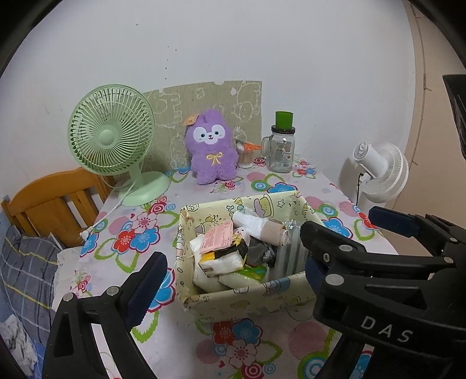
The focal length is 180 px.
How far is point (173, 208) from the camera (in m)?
0.42
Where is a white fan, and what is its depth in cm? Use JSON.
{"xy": [384, 163], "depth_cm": 55.2}
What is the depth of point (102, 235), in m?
0.35
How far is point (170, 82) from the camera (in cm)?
42.8
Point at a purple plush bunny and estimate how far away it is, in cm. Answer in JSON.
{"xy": [207, 140], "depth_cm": 47.0}
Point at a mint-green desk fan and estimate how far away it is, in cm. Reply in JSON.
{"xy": [110, 126], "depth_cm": 27.3}
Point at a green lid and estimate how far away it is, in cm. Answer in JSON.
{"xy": [284, 119], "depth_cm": 45.3}
